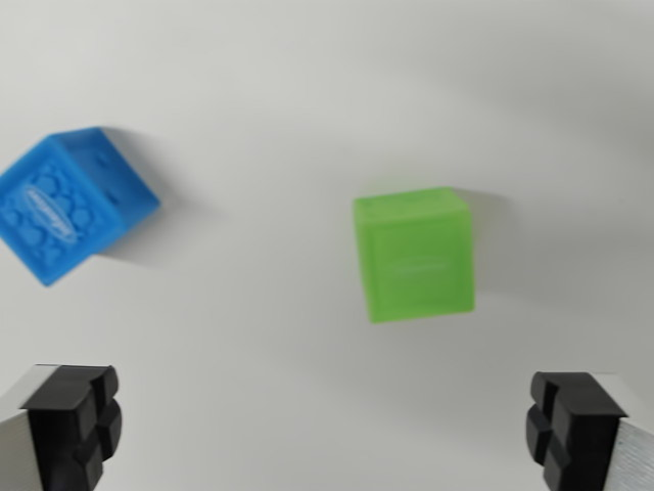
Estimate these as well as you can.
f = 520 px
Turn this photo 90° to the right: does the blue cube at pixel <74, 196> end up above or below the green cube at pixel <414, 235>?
Above
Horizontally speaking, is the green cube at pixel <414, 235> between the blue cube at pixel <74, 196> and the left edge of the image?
No
